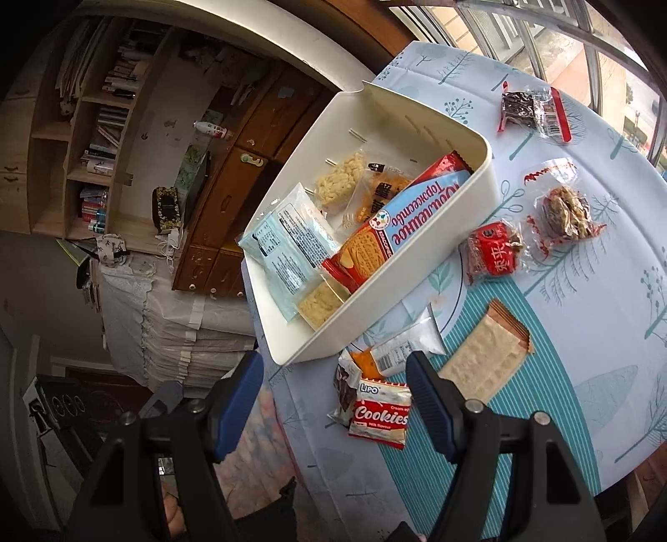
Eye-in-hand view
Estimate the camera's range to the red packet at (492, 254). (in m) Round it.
0.18m
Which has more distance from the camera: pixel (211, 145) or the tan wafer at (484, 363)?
pixel (211, 145)
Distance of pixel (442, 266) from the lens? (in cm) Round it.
24cm
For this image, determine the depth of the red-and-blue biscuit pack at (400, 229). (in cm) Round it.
21cm
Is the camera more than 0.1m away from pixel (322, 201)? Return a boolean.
true
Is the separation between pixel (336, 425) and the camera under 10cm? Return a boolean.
false
